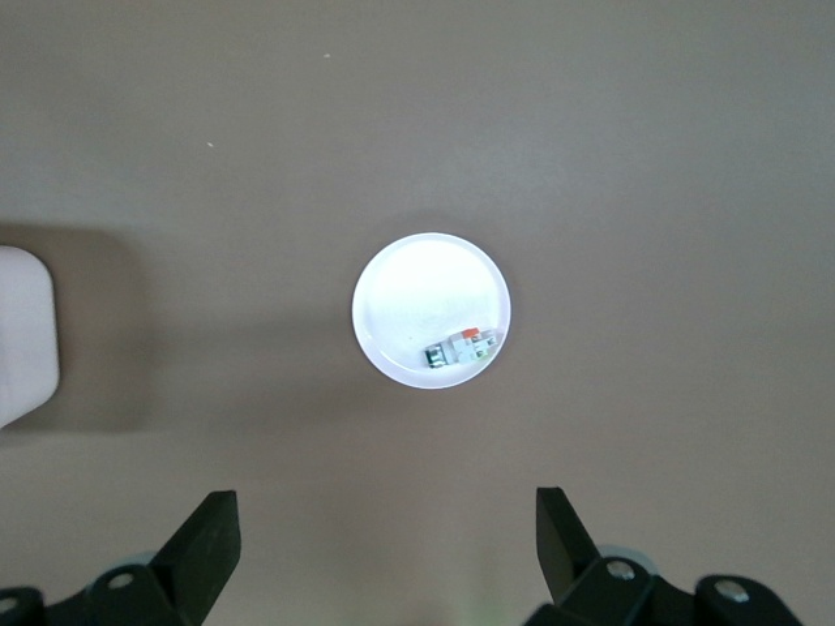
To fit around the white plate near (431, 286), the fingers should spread 7.3 inches.
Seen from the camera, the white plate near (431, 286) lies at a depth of 23.6 inches.
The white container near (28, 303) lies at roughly 21.5 inches from the camera.
